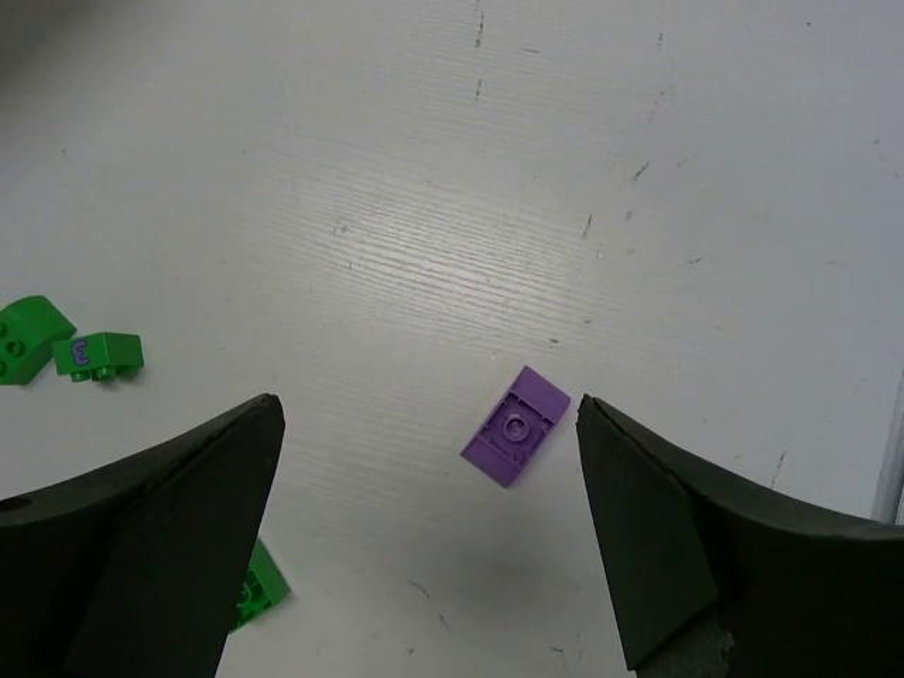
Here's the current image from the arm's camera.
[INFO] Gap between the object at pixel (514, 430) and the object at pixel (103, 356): 19.6 centimeters
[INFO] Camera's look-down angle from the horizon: 85°
